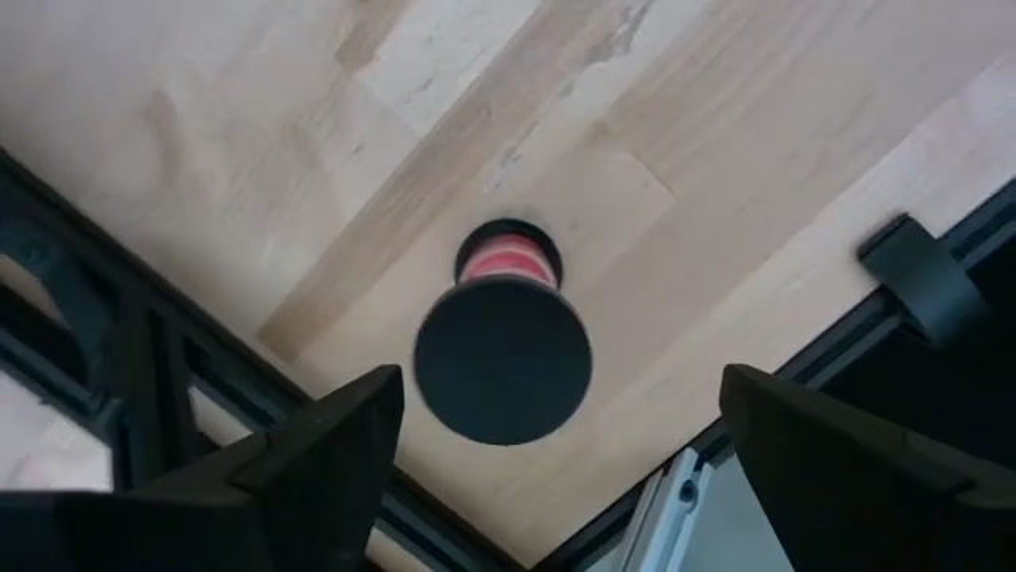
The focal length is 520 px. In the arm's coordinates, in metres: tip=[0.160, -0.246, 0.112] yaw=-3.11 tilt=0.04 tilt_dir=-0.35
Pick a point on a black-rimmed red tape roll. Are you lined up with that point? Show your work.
Black-rimmed red tape roll: pixel (502, 356)
Spot straight below the gripper: (555, 342)
Gap right in the image: about -0.013 m
Gap up in the image: about -0.004 m
Image right, in the arm's axes = (cos(yaw), sin(yaw)) = (cos(-3.11), sin(-3.11)) = (-1.000, -0.032)
Image up, in the arm's axes = (-sin(yaw), cos(yaw)) = (0.032, -1.000)
Move = gap right * image right + gap up * image up = -0.013 * (-1.000, -0.032) + (-0.004) * (0.032, -1.000) = (0.013, 0.004) m
Target = tip + move = (0.160, -0.246) + (0.013, 0.004) = (0.173, -0.242) m
Distance to move = sqrt(0.013^2 + 0.004^2) = 0.014 m
Lined up (within 0.02 m)? 0.014 < 0.02, so yes
